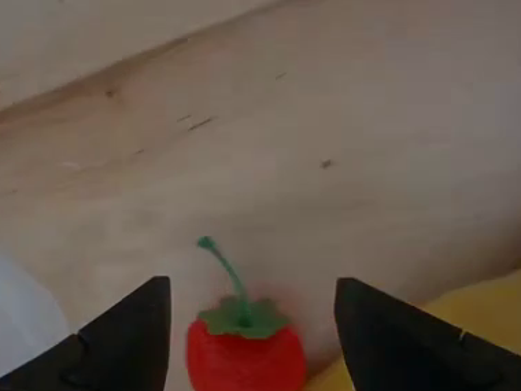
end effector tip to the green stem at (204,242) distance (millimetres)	58
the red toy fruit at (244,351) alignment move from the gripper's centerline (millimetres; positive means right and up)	[0, -30]
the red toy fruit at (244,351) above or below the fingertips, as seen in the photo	below
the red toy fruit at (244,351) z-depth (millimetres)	139
